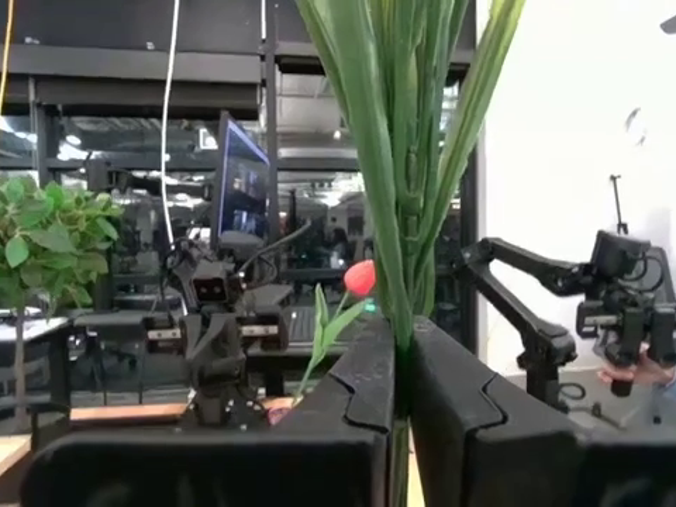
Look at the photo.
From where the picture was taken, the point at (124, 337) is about 45.9 in away.
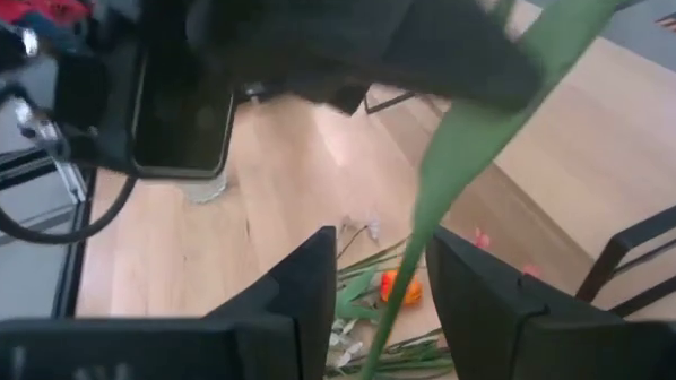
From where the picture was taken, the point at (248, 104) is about 26.5 in away.
